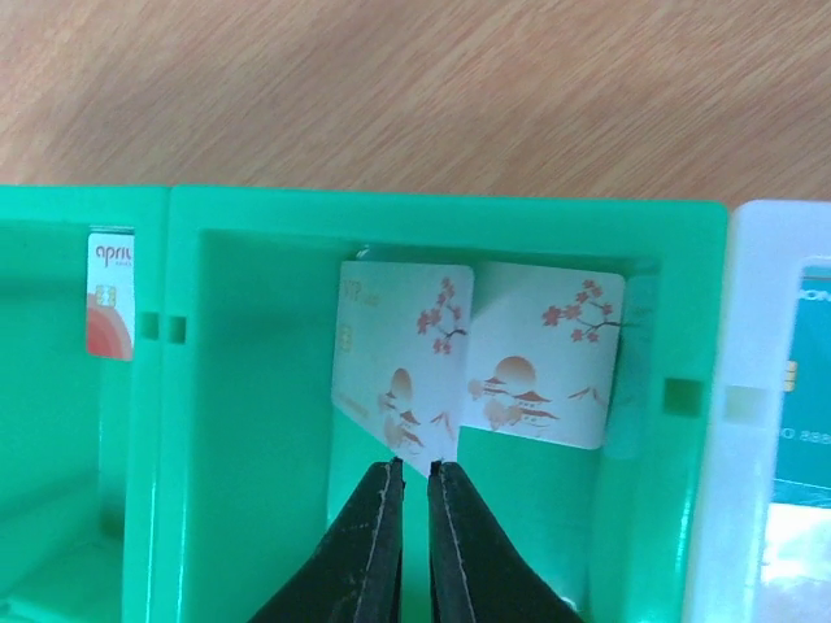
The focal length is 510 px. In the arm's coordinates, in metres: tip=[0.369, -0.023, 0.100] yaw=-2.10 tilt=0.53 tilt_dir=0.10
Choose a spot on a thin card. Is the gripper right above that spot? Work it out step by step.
Thin card: pixel (403, 312)
Spot straight below the gripper: (490, 407)
Offset right in the image ~ -0.026 m
Offset up in the image ~ 0.031 m
Image right, in the arm's axes = (cos(yaw), sin(yaw)) = (cos(-2.10), sin(-2.10)) = (-0.505, -0.863)
Image up, in the arm's axes = (-sin(yaw), cos(yaw)) = (0.863, -0.505)
Move = offset right * image right + offset up * image up = -0.026 * (-0.505, -0.863) + 0.031 * (0.863, -0.505) = (0.040, 0.007) m
Goal = tip + move = (0.369, -0.023) + (0.040, 0.007) = (0.409, -0.016) m
Length of the move = sqrt(0.040**2 + 0.007**2) = 0.041 m
Lined up (within 0.02 m)? 0.041 >= 0.02, so no
